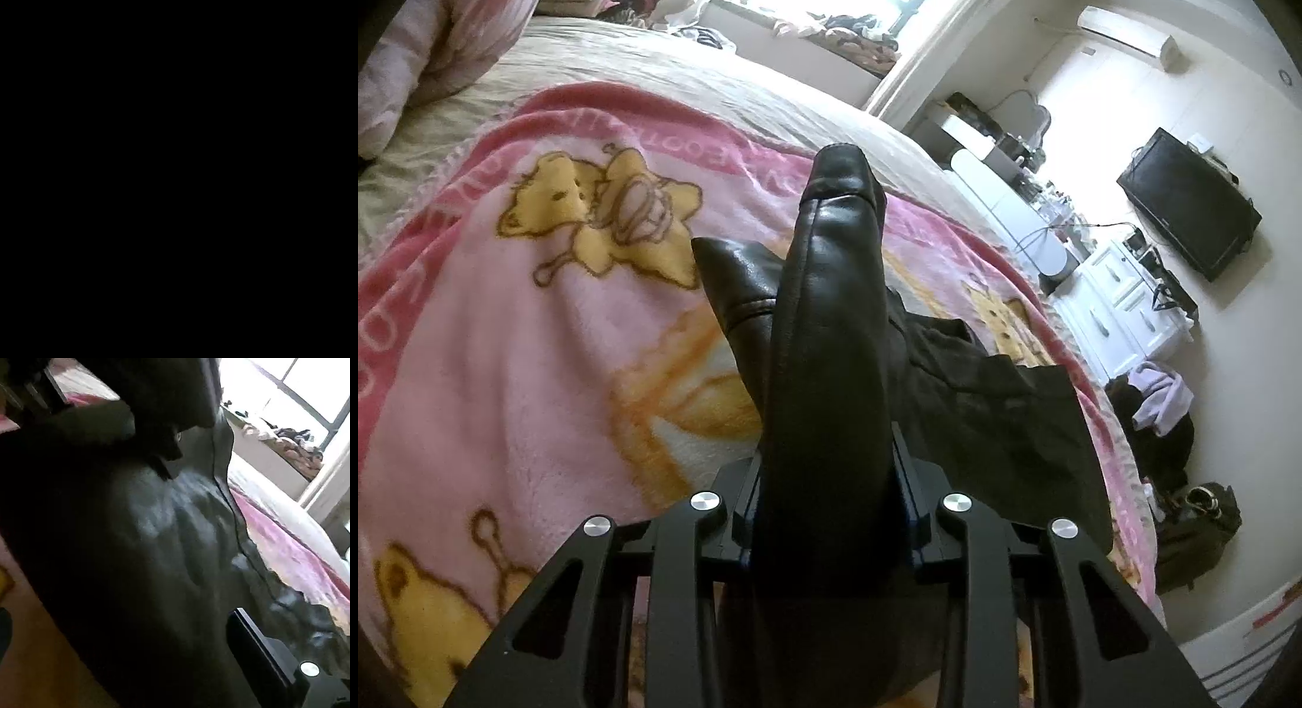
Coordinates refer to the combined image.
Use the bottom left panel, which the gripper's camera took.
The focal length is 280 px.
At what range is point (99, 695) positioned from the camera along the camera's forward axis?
0.12 meters

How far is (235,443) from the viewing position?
103.99 inches

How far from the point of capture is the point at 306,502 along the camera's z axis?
2.54 meters

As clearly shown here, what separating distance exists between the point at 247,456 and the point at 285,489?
51.7cm

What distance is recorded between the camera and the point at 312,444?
2522 mm

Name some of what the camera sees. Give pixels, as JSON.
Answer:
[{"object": "window", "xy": [299, 358]}, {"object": "garment", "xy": [143, 556]}]

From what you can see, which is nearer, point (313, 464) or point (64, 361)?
point (64, 361)

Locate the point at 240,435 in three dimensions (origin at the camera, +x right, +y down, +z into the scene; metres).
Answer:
(0.695, -0.964, 2.603)

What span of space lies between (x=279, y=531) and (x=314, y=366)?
10.501ft

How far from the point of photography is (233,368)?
8.967 ft

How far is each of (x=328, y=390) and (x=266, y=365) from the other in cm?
85.7

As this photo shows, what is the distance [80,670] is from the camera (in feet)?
0.43

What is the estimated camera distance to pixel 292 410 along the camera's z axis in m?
2.84

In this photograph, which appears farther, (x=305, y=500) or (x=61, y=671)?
(x=305, y=500)

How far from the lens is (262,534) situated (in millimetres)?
546

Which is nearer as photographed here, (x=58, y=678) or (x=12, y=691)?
(x=12, y=691)

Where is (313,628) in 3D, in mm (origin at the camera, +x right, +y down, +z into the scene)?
(153, 98, 255)

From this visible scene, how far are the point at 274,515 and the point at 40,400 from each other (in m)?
0.81
